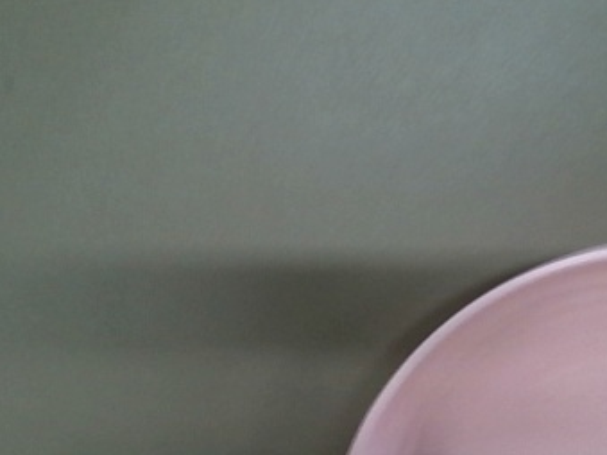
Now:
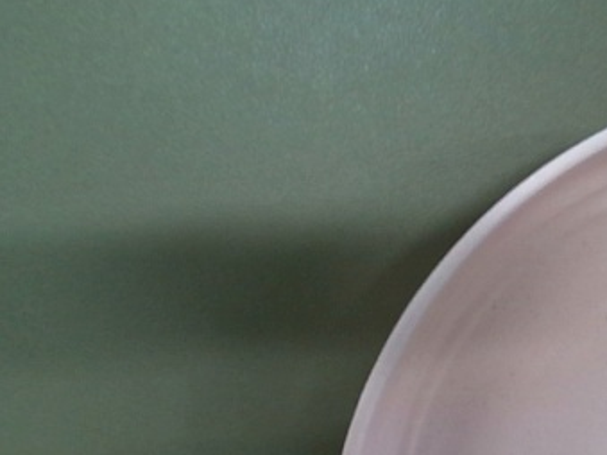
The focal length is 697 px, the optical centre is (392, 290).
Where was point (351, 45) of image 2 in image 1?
[429, 181]
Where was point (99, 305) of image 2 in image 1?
[236, 332]
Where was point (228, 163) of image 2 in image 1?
[336, 249]
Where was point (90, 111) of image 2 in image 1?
[250, 205]
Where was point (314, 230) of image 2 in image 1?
[387, 300]
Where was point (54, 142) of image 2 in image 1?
[224, 222]
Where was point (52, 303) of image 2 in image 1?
[205, 327]
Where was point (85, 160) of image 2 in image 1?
[242, 236]
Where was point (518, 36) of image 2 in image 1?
[543, 187]
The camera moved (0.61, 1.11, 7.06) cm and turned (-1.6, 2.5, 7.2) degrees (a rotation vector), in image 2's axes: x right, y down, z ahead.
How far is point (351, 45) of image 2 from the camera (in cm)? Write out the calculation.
In image 1: (429, 181)
Lens distortion: small
Without the rotation = (429, 181) rotated by (1.6, -2.5, -7.2) degrees = (384, 159)
Parallax in y = 159 - 45 = 114 px
Pixels from centre = 159 - 290 = -131 px
Depth = (focal length * move down - pixels from centre * move ahead) / parallax = (697 * 1.11 - (-131) * 7.06) / 114 = (773.67 - (-924.86)) / 114 = 1698.53 / 114 = 14.9 cm
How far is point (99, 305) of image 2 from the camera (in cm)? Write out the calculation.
In image 1: (236, 332)
Lens distortion: small
Without the rotation = (236, 332) rotated by (1.6, -2.5, -7.2) degrees = (209, 334)
Parallax in x = 209 - 99 = 110 px
Pixels from centre = 209 - 392 = -183 px
Depth = (focal length * move right - pixels from centre * move ahead) / parallax = (697 * 0.61 - (-183) * 7.06) / 110 = (425.17 - (-1291.98)) / 110 = 1717.15 / 110 = 15.6 cm
